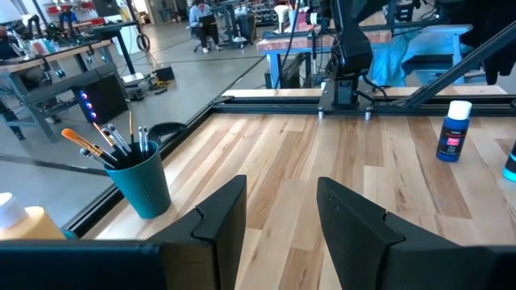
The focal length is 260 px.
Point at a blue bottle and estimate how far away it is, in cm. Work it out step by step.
Position in the image: (455, 124)
Opposite edges: (446, 161), (461, 100)
Span in the image = sqrt((461 - 446)**2 + (161 - 100)**2) = 63 px
Actual span ~ 10.3 cm
Depth = focal length * actual span / span in the image = 260 * 10.3 / 63 = 42.5 cm
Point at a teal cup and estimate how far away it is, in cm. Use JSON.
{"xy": [140, 181], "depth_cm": 37.6}
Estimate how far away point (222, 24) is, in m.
5.473
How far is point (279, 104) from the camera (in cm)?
70.7
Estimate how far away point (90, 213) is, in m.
0.422
